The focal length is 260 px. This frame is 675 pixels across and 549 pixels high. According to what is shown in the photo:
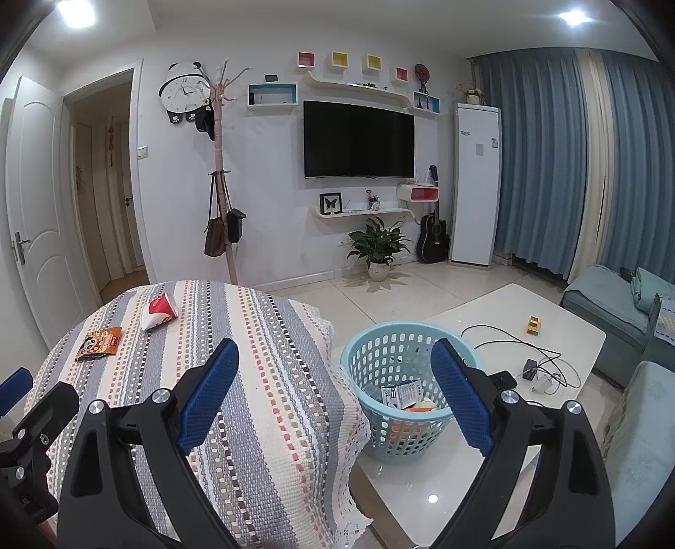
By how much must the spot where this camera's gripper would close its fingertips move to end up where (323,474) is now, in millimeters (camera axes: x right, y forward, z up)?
(-17, 101, -191)

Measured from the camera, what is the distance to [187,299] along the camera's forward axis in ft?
1.57

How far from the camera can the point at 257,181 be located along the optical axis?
1.79 metres

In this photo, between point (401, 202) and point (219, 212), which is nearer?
point (219, 212)

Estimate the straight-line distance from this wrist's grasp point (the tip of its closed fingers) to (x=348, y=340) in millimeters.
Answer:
1467

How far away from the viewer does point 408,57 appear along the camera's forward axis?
183.7 centimetres

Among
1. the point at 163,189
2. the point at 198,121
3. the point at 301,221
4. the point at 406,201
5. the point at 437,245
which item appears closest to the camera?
the point at 198,121

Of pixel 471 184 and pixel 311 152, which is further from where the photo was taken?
pixel 471 184

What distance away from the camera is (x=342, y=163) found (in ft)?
6.39

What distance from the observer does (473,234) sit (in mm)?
2399

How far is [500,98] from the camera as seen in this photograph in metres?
1.99

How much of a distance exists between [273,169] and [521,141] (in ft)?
8.17

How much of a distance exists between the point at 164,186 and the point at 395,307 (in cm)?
192.7

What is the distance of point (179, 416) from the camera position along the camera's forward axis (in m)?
0.06

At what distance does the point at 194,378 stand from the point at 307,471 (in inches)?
8.07

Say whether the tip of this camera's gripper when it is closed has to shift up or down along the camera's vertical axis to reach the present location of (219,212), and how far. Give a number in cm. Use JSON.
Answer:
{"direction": "up", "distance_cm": 43.9}

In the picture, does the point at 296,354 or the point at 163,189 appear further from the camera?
the point at 163,189

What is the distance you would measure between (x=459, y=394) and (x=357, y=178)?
221.2 centimetres

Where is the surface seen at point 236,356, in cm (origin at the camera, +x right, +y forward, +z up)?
(-4.6, 10.7, -3.7)

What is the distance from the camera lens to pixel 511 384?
2.016 feet

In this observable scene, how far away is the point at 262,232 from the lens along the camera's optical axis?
1941 mm

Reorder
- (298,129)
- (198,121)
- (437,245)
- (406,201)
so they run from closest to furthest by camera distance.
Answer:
(198,121), (298,129), (406,201), (437,245)

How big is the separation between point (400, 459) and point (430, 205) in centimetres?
252.1

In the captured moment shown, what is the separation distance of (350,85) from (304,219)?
1188 mm

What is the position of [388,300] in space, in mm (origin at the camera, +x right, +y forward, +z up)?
(392, 1965, -202)

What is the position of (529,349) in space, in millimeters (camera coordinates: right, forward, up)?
(728, 757, -287)

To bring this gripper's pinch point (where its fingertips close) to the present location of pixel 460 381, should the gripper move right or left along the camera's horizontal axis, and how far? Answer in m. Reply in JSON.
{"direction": "right", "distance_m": 0.044}
